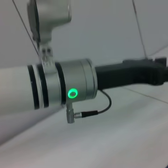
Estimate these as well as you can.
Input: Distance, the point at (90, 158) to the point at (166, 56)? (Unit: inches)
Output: approximately 20.1 inches
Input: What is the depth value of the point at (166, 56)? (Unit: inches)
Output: approximately 31.3 inches
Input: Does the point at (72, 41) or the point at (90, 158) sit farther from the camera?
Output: the point at (72, 41)
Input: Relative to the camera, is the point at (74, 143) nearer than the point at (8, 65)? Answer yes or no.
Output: yes
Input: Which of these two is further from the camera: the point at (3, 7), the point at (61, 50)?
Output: the point at (61, 50)
